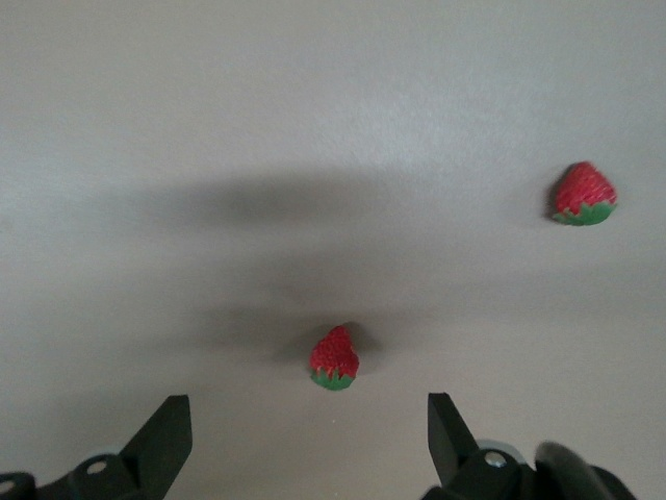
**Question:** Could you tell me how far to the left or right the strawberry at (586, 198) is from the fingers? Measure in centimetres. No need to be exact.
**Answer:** 16 cm right

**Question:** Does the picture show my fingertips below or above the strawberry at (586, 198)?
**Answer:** below

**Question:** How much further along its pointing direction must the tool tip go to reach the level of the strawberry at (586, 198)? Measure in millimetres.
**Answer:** about 75 mm

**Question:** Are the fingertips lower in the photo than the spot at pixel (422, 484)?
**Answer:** no

